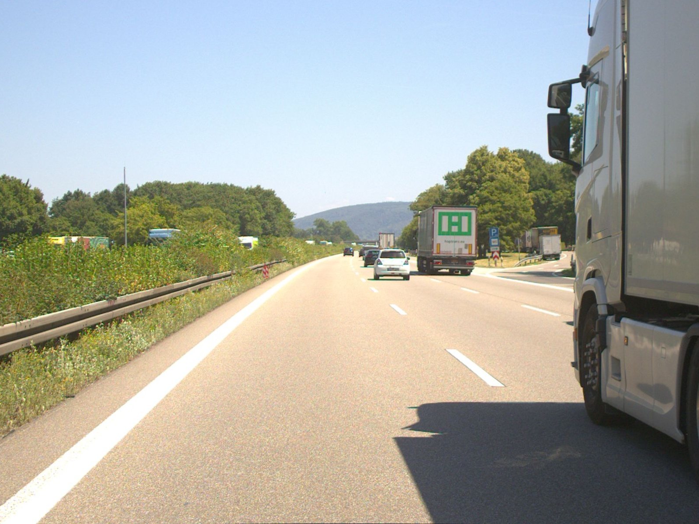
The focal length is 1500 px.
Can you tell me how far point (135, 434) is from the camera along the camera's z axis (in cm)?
1207

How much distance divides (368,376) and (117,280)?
6.63m

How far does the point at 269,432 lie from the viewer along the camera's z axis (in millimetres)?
12279

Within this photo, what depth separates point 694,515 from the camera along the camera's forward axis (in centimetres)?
870

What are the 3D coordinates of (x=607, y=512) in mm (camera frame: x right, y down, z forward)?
(1496, 1442, 8684)

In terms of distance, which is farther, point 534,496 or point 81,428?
point 81,428

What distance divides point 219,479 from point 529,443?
2.98 metres

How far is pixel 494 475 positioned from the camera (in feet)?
33.0

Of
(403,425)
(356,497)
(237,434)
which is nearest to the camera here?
(356,497)

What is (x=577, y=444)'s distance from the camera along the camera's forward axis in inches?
457

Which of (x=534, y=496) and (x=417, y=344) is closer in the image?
(x=534, y=496)

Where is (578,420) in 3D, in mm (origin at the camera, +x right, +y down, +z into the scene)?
(2044, 1402, 13364)

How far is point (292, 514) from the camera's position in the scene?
8654 millimetres

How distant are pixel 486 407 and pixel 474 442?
2.71 metres

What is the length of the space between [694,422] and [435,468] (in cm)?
183

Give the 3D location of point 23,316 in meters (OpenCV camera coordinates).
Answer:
(-3.38, 0.56, 15.48)

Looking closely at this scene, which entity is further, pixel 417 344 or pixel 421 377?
pixel 417 344

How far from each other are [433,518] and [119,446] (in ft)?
13.1

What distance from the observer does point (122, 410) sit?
13.7 metres

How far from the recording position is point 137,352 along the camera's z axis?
20.1m

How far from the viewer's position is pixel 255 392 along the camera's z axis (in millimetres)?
15549

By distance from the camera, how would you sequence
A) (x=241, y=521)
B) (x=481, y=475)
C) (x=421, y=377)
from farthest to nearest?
(x=421, y=377), (x=481, y=475), (x=241, y=521)

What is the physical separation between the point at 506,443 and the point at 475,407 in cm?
258
